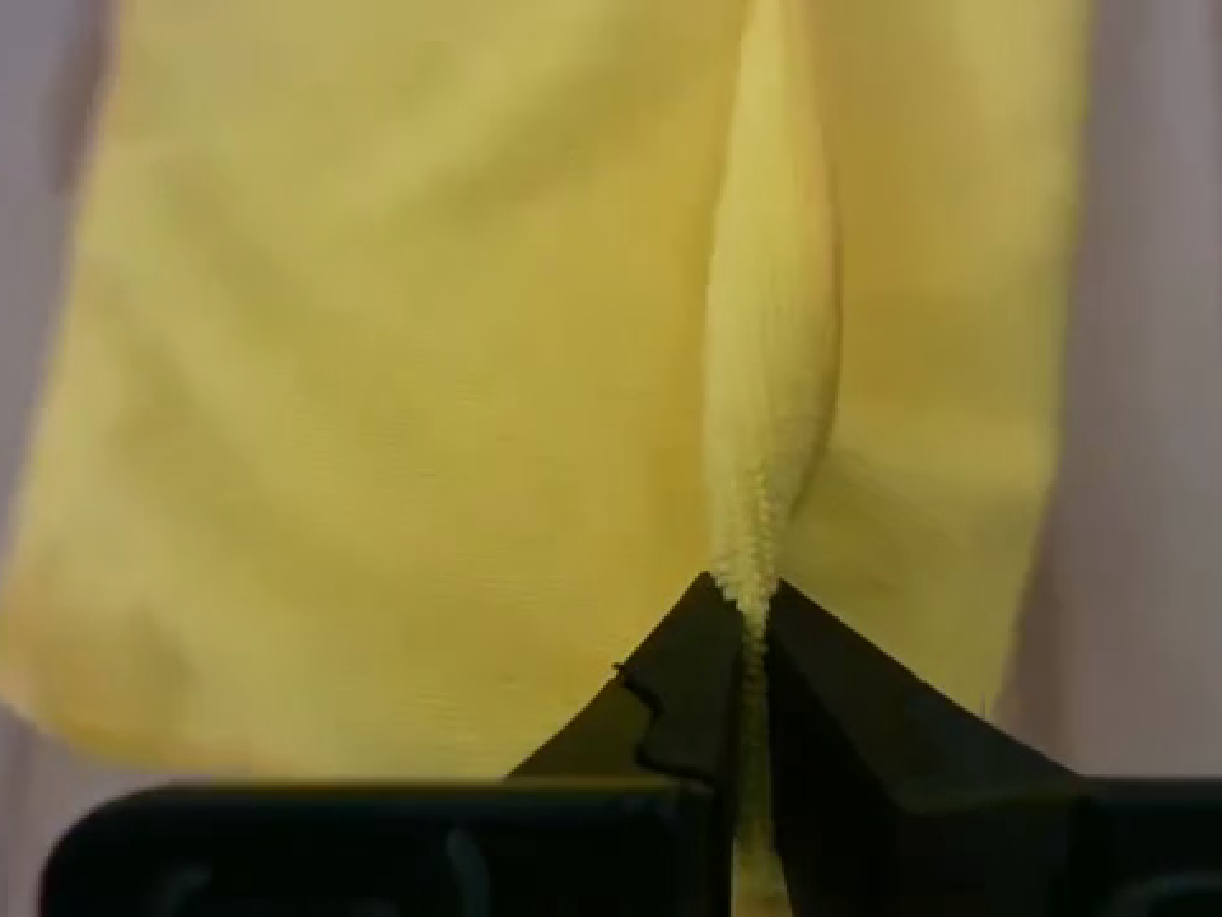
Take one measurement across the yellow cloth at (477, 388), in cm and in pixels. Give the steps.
True size ≈ 19.3 cm
Endpoints: (49, 388), (1052, 388)
Size in pixels = 1052 - 49 = 1003 px
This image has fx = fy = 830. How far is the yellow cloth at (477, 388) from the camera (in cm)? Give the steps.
Depth = focal length * true size / size in pixels = 830 * 19.3 / 1003 = 16.0 cm
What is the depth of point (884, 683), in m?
0.073
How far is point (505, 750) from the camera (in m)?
0.147
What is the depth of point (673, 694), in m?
0.071
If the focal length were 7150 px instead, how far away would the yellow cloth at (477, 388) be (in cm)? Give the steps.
Depth = focal length * true size / size in pixels = 7150 * 19.3 / 1003 = 137.6 cm
